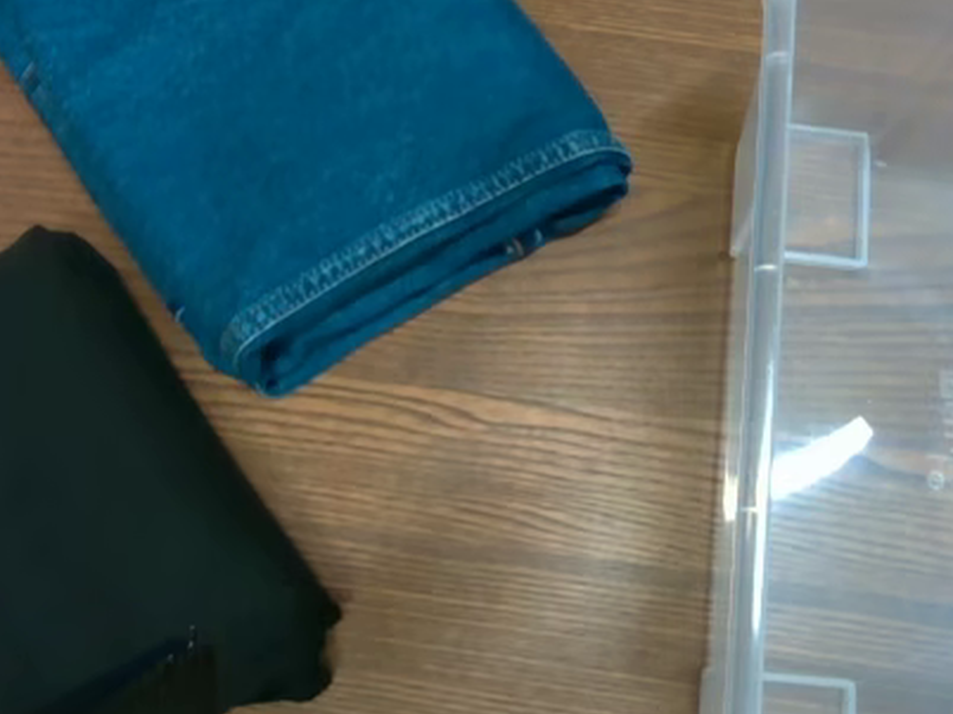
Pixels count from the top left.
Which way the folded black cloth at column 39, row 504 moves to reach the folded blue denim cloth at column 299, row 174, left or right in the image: right.
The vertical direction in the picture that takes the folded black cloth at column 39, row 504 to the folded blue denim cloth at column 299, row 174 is up.
